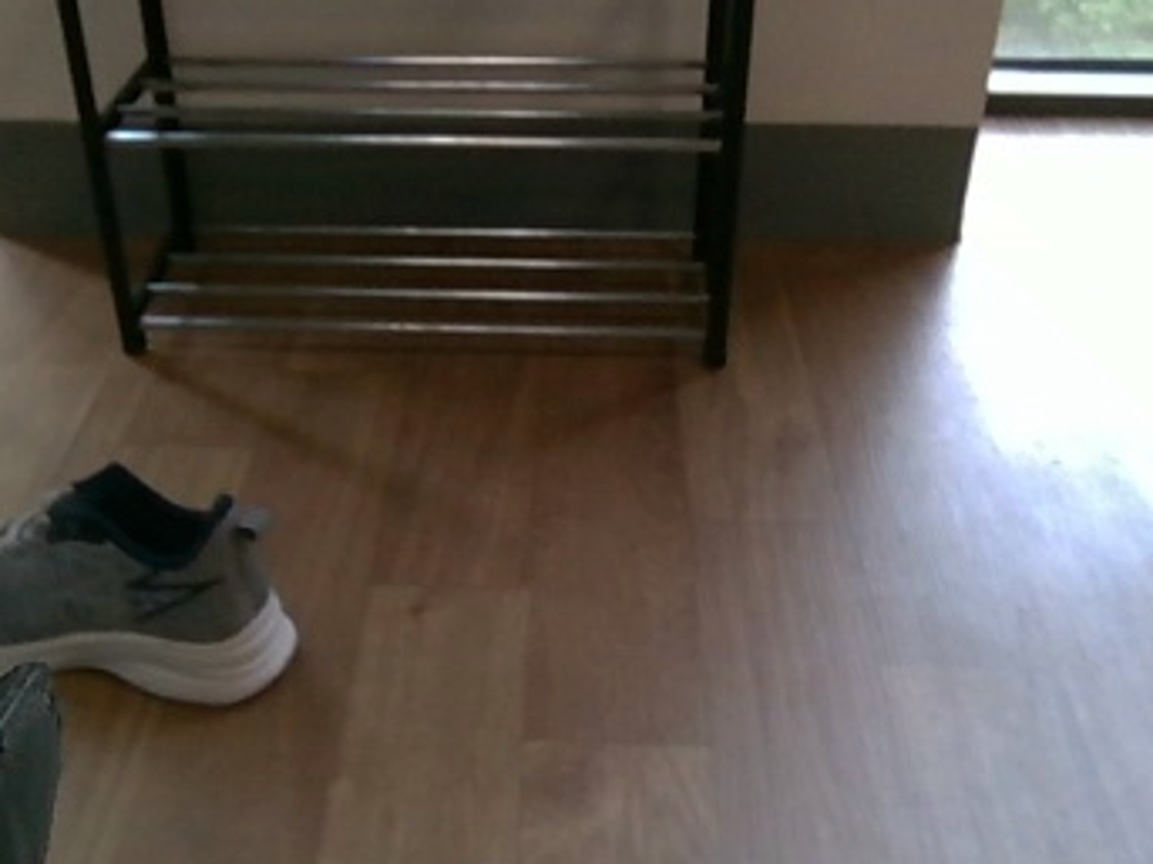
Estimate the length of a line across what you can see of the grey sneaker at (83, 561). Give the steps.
True size ≈ 10.8 cm
Edges: (74, 668), (92, 474)
Apparent size = √((92 - 74)² + (668 - 474)²) = 195 px
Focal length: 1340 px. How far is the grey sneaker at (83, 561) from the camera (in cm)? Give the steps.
Depth = focal length · true size / apparent size = 1340 · 10.8 / 195 = 74.2 cm
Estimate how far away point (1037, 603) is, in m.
0.854
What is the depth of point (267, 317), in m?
1.167
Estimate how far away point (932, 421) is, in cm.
102.9
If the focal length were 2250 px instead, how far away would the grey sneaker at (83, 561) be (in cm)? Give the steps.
Depth = focal length · true size / apparent size = 2250 · 10.8 / 195 = 124.6 cm
